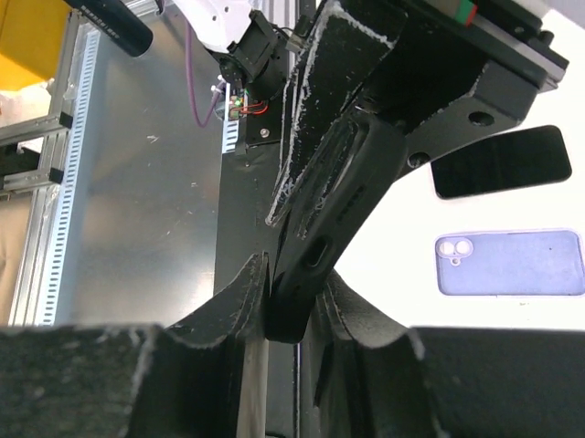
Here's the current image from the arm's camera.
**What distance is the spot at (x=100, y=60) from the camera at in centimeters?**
73.3 centimeters

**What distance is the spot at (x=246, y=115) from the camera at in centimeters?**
56.8 centimeters

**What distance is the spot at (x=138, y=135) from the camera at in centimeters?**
64.9 centimeters

